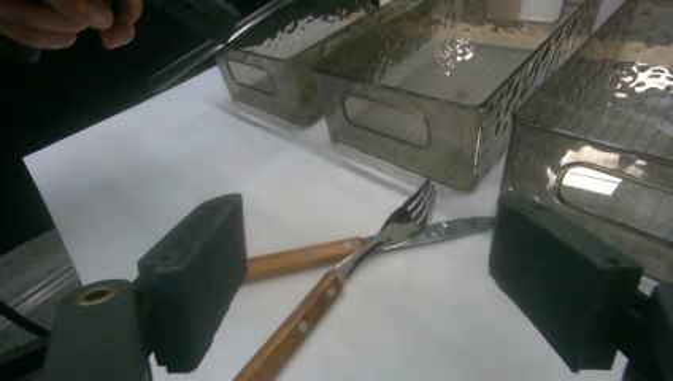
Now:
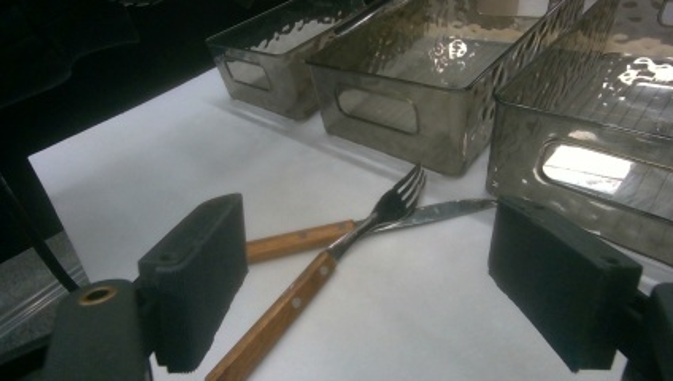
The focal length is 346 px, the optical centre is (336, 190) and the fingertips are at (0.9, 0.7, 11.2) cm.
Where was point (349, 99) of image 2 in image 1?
[355, 106]
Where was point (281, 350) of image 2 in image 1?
[287, 376]
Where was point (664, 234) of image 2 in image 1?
out of view
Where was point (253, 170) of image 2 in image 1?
[254, 178]
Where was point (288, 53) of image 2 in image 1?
[293, 57]
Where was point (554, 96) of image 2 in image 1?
[568, 108]
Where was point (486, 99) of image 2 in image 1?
[500, 113]
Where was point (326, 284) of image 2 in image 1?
[333, 305]
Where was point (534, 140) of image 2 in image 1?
[550, 160]
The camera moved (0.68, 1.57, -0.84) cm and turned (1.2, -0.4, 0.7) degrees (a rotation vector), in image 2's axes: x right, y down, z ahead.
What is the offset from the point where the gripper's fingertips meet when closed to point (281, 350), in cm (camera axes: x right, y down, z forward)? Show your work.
Match in image 1: (287, 376)
Lens distortion: small
Corrected for the turn = (287, 376) rotated by (-1.2, 0.4, -0.7) degrees = (291, 386)
Disparity in y = 386 - 350 = 36 px
Pixels from centre = 386 - 190 = 196 px
Depth = (focal length · move down - pixels from centre · move ahead) / disparity = (346 · 1.57 - 196 · (-0.84)) / 36 = (543.22 - (-164.64)) / 36 = 707.86 / 36 = 19.7 cm
Right of the camera = (x - centre x) · depth / focal length = (281 - 336) · 19.7 / 346 = -3.1 cm
Down from the camera = (y - centre y) · depth / focal length = (350 - 190) · 19.7 / 346 = 9.1 cm
From the fingertips = (right, down, depth) - fingertips = (-3.1, 9.1, 19.7) - (0.9, 0.7, 11.2) = (-4.0, 8.4, 8.5) cm
Would closing now pinch that exact spot? no
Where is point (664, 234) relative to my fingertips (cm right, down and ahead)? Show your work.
Match in image 1: out of view, so can't triangulate
Depth ≈ 17.7 cm
Right of the camera = (x - centre x) · depth / focal length = (664 - 336) · 17.7 / 346 = 16.8 cm
Down from the camera = (y - centre y) · depth / focal length = (234 - 190) · 17.7 / 346 = 2.3 cm
From the fingertips = (right, down, depth) - fingertips = (16.8, 2.3, 17.7) - (0.9, 0.7, 11.2) = (15.9, 1.6, 6.5) cm
Would closing now pinch that exact spot? no
